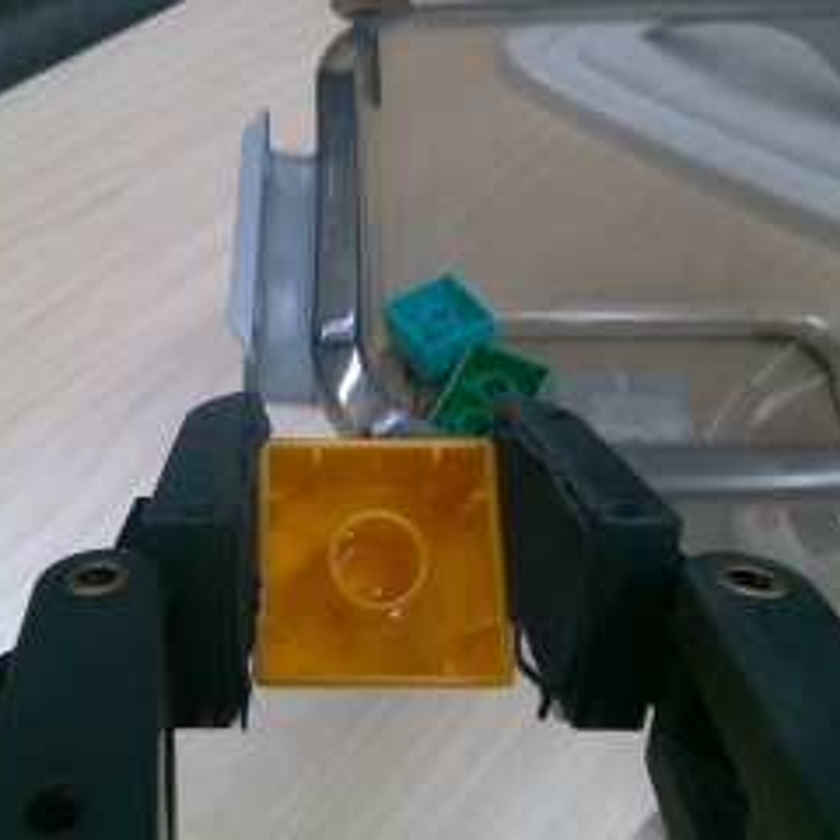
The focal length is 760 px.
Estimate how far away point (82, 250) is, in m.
0.359
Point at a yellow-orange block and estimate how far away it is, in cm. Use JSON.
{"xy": [379, 530], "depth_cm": 8.8}
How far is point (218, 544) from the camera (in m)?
0.076
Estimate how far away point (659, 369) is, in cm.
30.9
